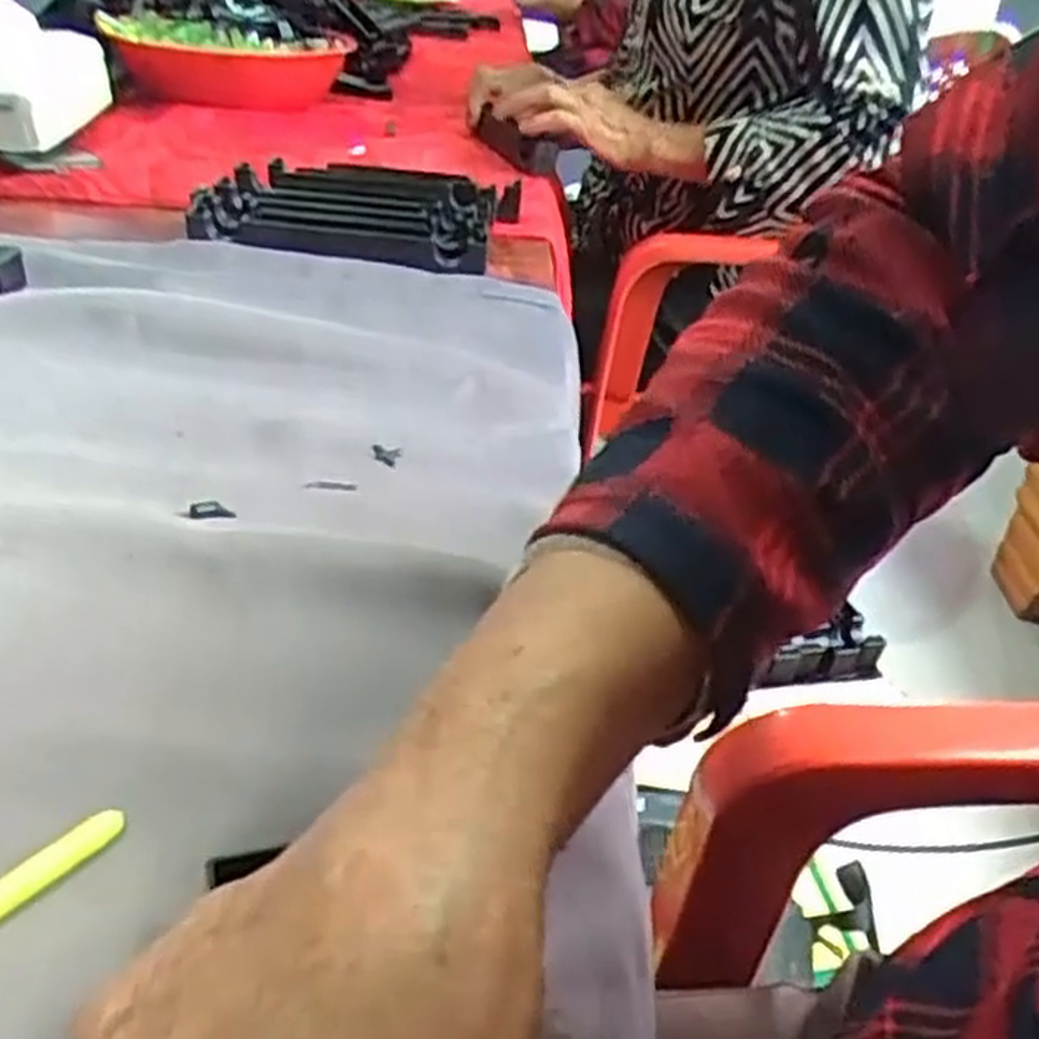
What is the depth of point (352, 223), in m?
0.691
